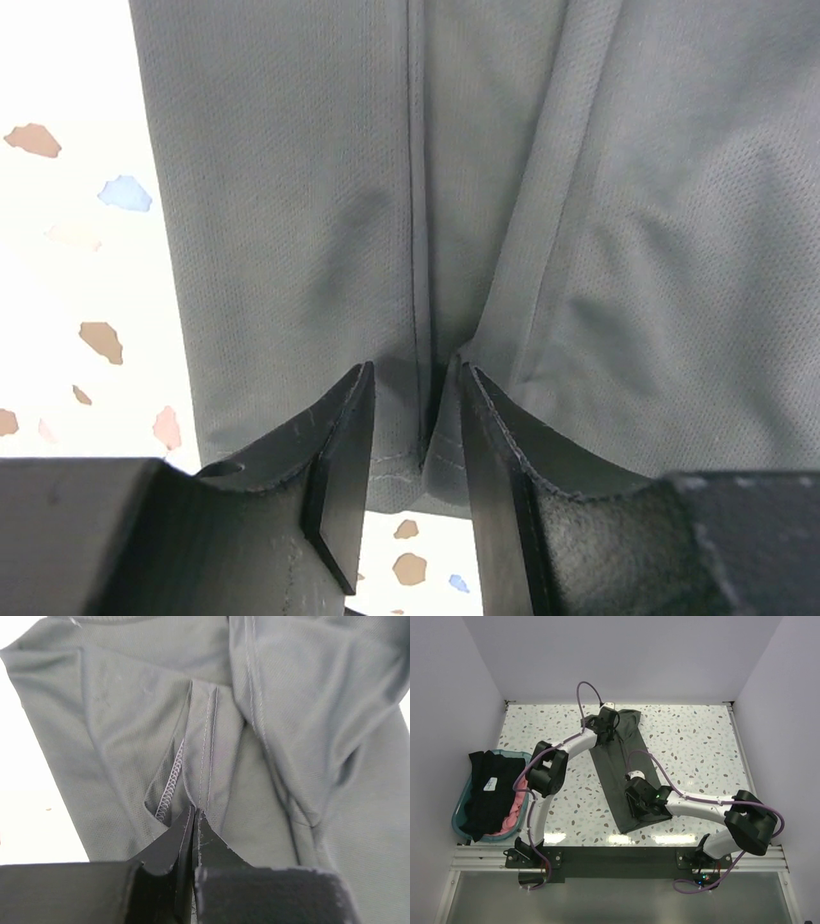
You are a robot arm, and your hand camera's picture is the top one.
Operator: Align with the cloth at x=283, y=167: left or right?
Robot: left
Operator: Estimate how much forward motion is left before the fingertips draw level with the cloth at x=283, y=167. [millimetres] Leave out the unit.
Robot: 45
